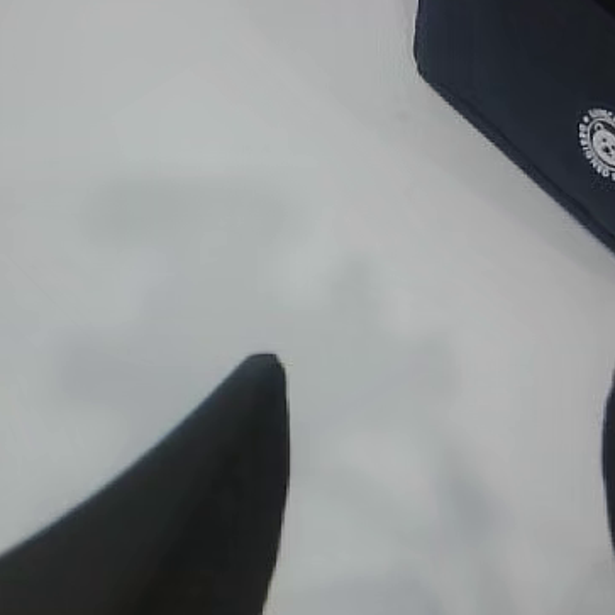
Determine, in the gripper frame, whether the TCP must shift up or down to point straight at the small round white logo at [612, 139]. down
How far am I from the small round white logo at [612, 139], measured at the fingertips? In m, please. 0.256 meters
